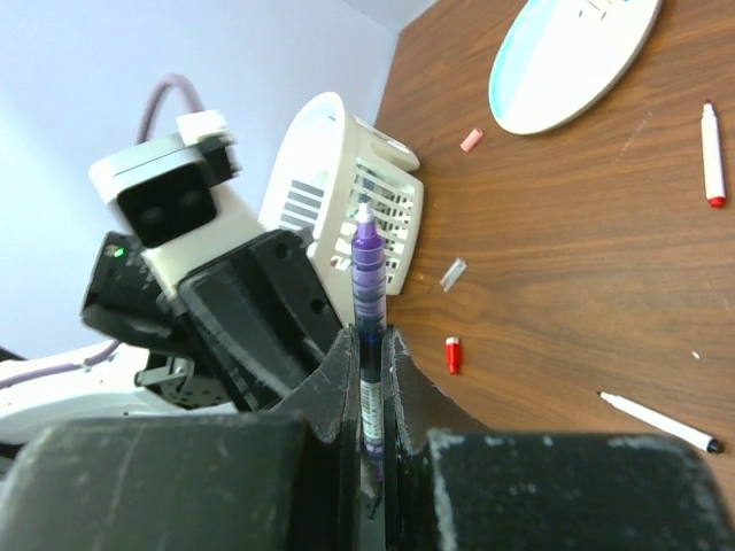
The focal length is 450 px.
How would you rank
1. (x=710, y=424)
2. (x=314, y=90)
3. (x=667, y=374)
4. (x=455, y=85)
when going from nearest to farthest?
(x=710, y=424), (x=667, y=374), (x=455, y=85), (x=314, y=90)

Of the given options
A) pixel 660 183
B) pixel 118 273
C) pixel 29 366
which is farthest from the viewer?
pixel 29 366

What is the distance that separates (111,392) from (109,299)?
0.408ft

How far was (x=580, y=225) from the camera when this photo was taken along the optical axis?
1.346 feet

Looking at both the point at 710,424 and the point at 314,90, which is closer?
the point at 710,424

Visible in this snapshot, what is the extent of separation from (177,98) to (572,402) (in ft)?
2.490

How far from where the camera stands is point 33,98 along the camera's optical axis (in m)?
0.671

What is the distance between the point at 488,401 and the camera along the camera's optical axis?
1.480ft

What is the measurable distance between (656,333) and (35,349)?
0.826 m

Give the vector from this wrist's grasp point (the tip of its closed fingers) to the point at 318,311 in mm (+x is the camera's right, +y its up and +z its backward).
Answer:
(-27, 4, -70)

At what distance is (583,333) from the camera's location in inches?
14.89

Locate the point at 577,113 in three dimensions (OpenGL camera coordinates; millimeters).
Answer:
(194, 165, -435)

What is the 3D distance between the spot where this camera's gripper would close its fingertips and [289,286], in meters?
0.079

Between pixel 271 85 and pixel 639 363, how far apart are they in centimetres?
76.5

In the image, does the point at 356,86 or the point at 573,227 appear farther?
the point at 356,86

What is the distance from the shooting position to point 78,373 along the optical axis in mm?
365

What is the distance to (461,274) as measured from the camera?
0.541m

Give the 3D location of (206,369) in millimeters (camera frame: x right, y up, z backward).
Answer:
(-119, -60, -315)

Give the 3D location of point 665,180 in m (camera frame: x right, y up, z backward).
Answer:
(0.227, 0.080, -0.351)

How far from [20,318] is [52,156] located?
0.253 m

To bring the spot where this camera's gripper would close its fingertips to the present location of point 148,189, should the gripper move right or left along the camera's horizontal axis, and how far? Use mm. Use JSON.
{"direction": "left", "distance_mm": 96}

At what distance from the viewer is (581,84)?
441 millimetres

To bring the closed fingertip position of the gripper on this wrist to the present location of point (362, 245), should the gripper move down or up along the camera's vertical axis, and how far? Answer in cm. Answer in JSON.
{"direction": "up", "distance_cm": 2.7}

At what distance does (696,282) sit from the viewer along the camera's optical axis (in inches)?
12.31

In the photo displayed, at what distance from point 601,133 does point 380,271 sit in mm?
386

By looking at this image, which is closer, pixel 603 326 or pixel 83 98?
pixel 603 326

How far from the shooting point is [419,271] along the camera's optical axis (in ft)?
2.035
